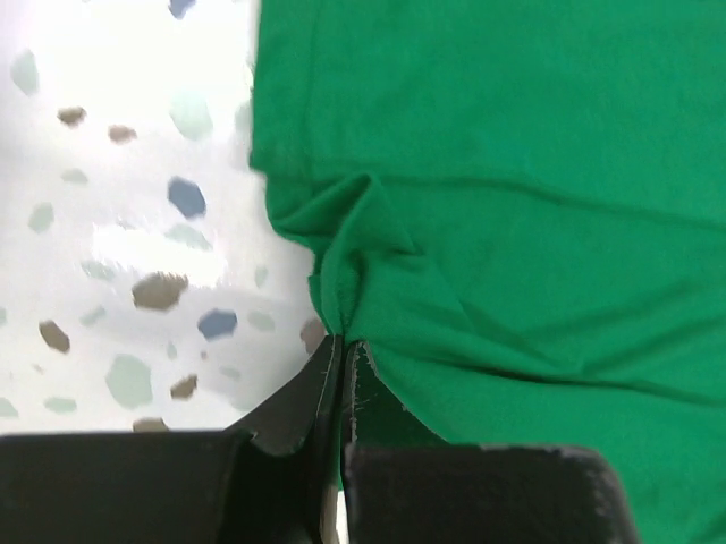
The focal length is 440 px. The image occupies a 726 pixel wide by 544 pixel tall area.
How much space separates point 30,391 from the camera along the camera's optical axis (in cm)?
17.4

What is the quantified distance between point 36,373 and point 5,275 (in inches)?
1.58

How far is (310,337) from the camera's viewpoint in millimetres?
187

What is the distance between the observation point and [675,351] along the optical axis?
0.210m

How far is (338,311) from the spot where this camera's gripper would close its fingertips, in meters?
0.030

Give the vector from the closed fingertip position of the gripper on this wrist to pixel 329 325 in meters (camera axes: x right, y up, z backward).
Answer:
(-0.008, 0.004, -0.029)

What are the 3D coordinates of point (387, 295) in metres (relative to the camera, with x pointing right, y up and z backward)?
(0.007, -0.008, -0.177)

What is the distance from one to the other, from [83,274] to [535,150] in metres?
0.185

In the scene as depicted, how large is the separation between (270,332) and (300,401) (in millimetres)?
97

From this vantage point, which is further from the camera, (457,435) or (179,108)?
(457,435)

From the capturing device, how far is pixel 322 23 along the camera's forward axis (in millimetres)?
160

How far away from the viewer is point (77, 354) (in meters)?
0.173

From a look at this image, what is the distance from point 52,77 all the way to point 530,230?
0.188 m

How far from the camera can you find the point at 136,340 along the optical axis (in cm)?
17.6

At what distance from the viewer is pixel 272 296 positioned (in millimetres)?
181

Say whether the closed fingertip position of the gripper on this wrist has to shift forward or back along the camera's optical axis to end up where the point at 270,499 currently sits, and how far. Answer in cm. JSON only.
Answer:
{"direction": "back", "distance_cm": 10.2}

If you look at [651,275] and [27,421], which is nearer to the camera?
[27,421]

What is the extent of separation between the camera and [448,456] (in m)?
0.033

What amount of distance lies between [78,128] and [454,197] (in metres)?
0.141

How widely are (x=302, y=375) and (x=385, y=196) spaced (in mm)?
88

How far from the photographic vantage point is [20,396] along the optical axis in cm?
17.4

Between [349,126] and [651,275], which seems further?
[651,275]

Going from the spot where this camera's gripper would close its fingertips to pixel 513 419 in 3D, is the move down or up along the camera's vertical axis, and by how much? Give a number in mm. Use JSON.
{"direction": "down", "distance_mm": 43}

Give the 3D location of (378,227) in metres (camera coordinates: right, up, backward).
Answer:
(0.003, 0.019, -0.175)

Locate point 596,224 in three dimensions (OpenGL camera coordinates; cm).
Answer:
(9.9, 2.2, -19.2)
